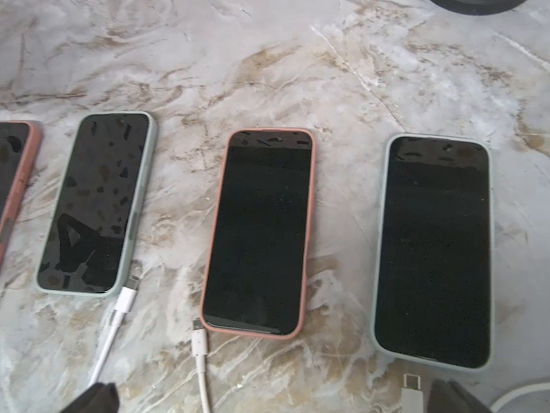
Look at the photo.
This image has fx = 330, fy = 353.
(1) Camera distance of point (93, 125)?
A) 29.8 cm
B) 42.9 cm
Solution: A) 29.8 cm
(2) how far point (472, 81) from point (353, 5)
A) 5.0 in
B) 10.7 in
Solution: A) 5.0 in
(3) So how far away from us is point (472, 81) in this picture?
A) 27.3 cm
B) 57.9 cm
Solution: A) 27.3 cm
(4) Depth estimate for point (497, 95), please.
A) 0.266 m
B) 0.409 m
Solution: A) 0.266 m
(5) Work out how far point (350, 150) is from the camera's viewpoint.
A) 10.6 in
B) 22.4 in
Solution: A) 10.6 in
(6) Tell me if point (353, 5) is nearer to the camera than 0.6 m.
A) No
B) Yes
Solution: B) Yes
